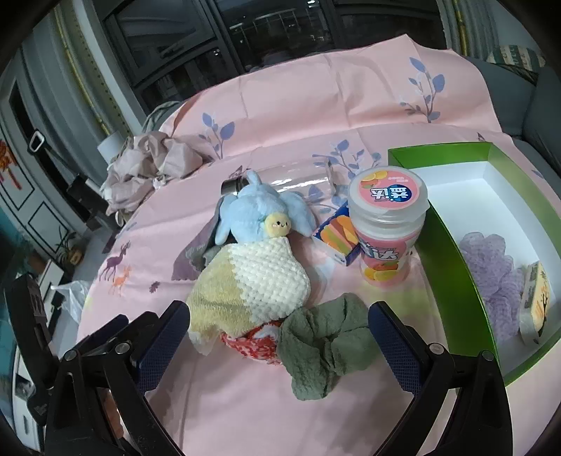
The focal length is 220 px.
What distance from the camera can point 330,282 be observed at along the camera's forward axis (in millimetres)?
225

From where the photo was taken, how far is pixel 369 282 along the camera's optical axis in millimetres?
207

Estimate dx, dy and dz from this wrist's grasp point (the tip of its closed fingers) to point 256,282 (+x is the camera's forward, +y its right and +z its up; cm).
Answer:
(6.0, -2.1, -0.1)

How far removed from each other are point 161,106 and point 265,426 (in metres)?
0.926

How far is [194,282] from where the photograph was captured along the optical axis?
0.952 feet

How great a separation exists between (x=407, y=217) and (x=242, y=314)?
145 millimetres

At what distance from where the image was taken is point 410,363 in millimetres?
61

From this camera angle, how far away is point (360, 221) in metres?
0.149

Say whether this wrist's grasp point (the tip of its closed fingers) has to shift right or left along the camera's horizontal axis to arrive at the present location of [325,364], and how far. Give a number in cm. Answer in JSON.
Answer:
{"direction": "right", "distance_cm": 3.6}

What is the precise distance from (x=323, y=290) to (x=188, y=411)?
20.5 centimetres

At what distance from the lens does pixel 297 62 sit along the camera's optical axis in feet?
1.417

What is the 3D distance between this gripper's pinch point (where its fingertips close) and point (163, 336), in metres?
0.073

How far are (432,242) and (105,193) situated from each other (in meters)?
0.764

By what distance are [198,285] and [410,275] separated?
0.218m

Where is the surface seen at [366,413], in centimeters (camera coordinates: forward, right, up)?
(12.6, 7.3, -14.5)

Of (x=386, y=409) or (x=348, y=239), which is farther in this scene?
(x=348, y=239)

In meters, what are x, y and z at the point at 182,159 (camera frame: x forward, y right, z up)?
(0.515, -0.260, 0.218)

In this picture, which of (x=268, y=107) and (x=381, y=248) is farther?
(x=268, y=107)

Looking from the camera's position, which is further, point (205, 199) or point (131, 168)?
point (131, 168)

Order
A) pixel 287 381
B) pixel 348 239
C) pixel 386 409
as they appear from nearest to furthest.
pixel 386 409
pixel 287 381
pixel 348 239

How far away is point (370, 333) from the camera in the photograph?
0.154 metres

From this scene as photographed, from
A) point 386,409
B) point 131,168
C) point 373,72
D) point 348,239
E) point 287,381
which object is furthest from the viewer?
point 131,168

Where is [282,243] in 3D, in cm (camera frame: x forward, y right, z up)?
(21.4, 0.4, -0.4)

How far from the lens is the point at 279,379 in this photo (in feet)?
0.566

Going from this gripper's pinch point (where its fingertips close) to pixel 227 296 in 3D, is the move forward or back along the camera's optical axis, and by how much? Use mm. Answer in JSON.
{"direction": "forward", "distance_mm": 52}

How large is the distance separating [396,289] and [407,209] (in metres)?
0.102

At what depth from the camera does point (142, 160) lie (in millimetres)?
499
